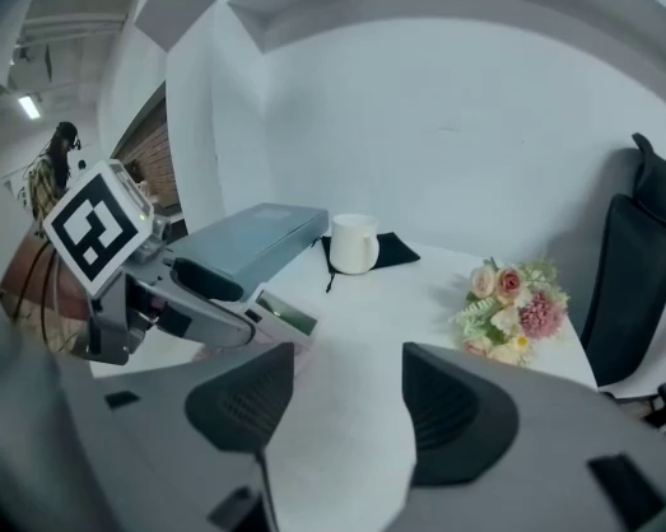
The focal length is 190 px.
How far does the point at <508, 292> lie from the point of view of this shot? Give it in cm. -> 16.9cm.
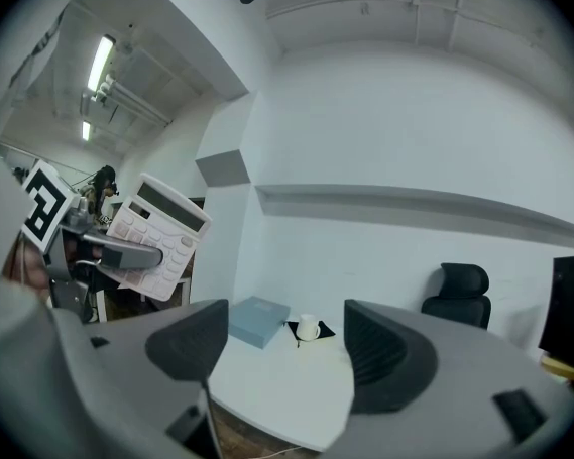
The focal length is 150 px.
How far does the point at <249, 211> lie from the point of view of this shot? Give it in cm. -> 89.4cm.
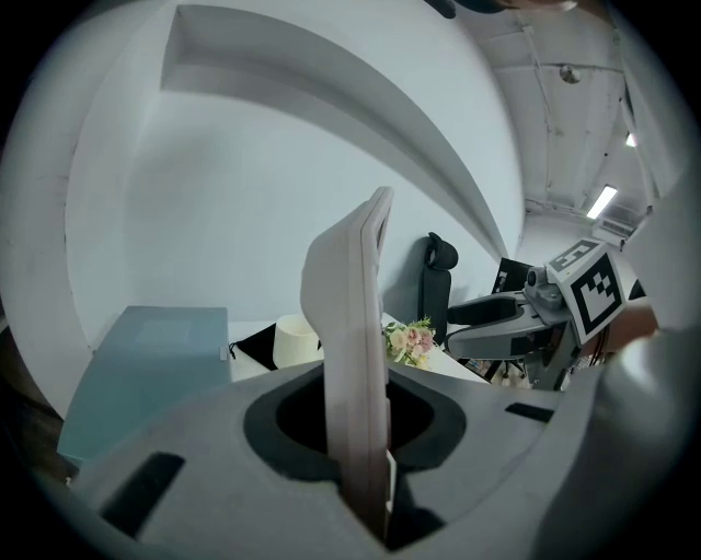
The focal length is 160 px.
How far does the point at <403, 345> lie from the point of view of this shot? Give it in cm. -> 34.8cm.
